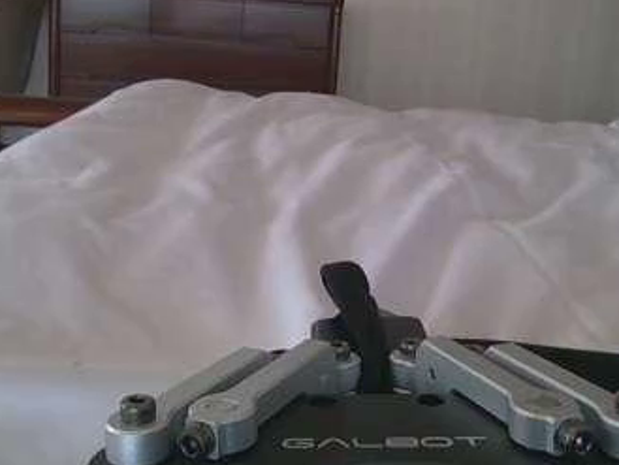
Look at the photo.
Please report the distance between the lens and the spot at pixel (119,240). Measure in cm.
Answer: 51.7 centimeters.
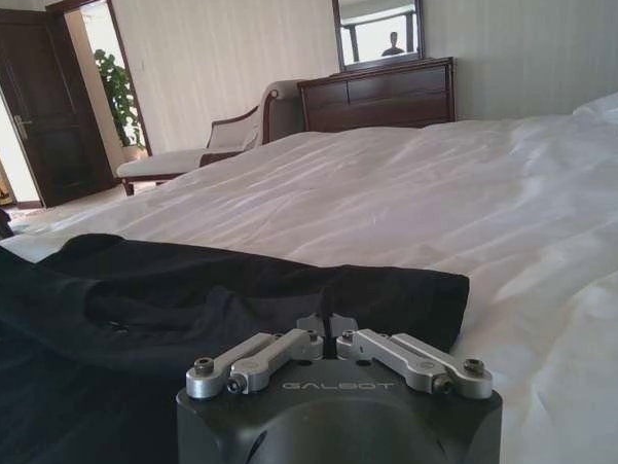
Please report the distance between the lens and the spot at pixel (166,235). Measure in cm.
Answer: 66.8 centimeters.
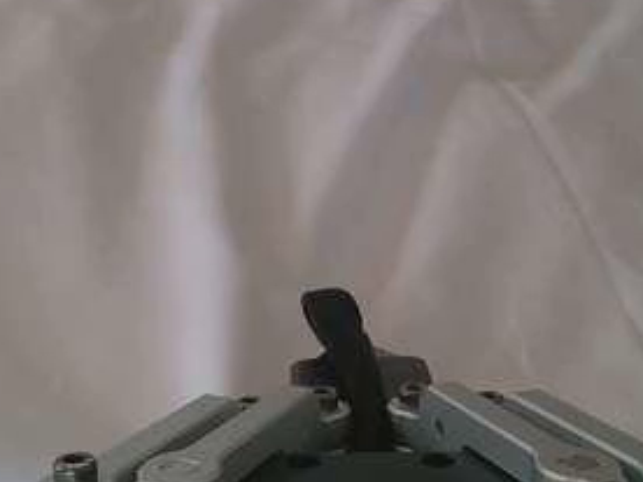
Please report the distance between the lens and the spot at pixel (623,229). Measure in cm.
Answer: 43.2 centimeters.
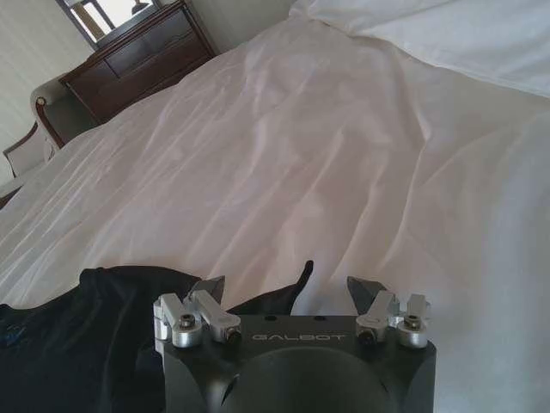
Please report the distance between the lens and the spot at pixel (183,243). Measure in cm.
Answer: 39.3 centimeters.
